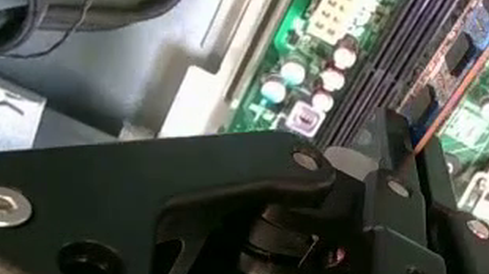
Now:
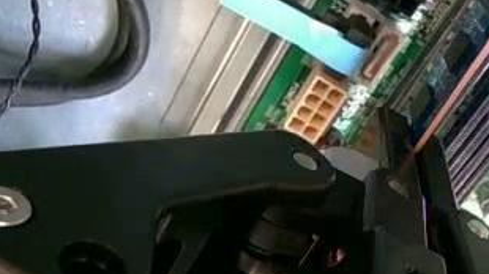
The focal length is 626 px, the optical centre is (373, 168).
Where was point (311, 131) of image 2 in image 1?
[330, 33]
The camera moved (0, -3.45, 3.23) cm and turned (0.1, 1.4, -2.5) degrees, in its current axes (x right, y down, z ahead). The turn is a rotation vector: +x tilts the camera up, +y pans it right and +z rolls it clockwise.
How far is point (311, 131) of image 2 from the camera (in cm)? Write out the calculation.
Same point in image 1: (330, 33)
Lens distortion: small
Corrected for the turn = (330, 33) rotated by (-0.1, -1.4, 2.5) degrees = (321, 32)
Shift in y = 32 - 131 = -99 px
Pixels from centre = 32 - 168 = -136 px
Depth = (focal length * move down - pixels from centre * move ahead) / shift = (626 * (-3.45) - (-136) * 3.23) / (-99) = (-2159.7 - (-439.28)) / (-99) = -1720.42 / (-99) = 17.4 cm
